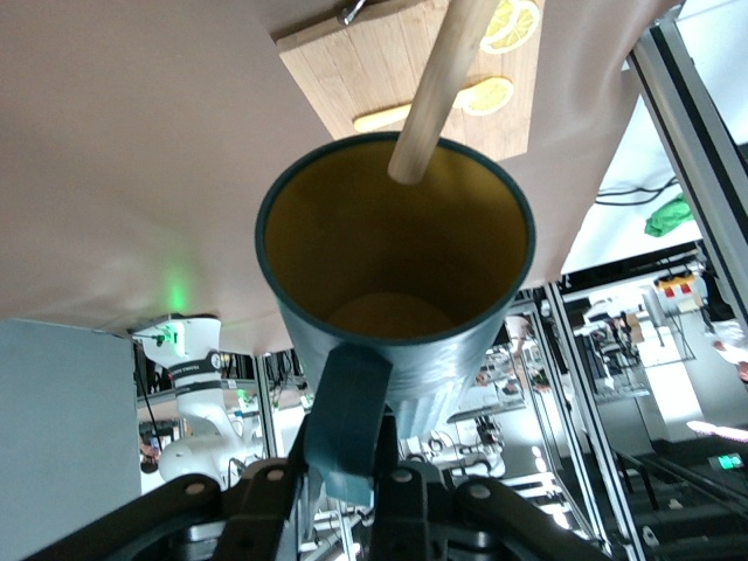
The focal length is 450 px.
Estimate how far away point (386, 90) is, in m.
0.471
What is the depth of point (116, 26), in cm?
35.6
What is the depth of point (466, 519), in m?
0.106
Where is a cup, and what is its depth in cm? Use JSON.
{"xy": [395, 279], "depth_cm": 21.3}
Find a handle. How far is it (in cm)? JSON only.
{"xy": [440, 84], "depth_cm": 12.0}
